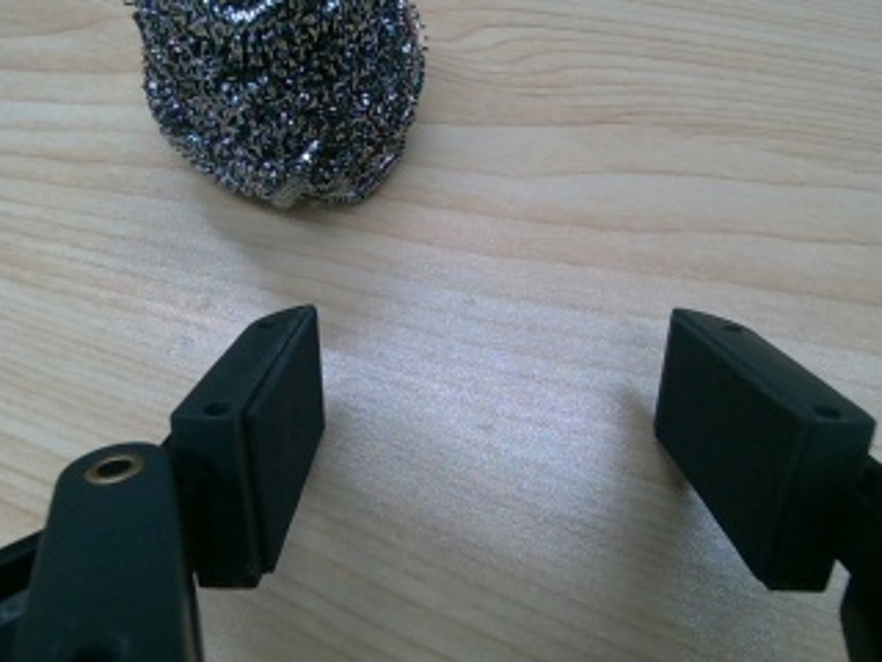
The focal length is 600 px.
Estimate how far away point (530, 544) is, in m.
0.100
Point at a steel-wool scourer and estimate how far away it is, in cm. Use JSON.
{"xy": [279, 97], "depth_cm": 10.2}
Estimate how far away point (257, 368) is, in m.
0.075
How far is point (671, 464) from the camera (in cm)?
10.6
